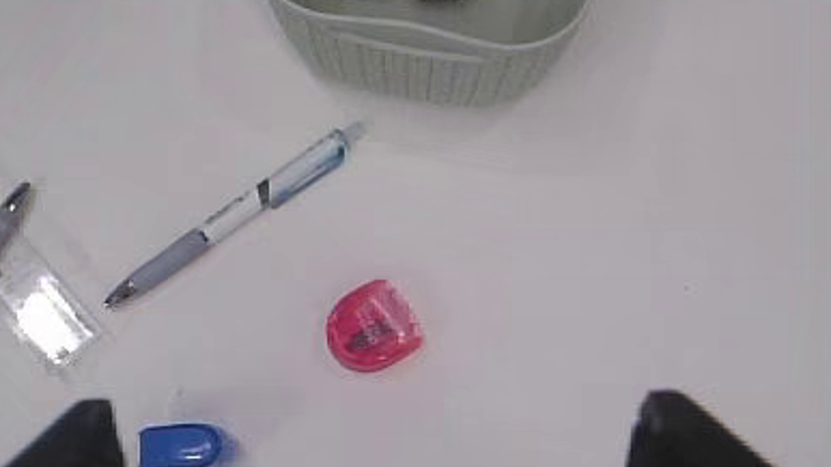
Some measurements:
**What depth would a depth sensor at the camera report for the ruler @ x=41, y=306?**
About 19.6 inches.

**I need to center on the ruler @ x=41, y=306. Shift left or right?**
Pretty sure it's left.

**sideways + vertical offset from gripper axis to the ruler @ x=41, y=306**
Shift 5.8 inches left and 7.0 inches down.

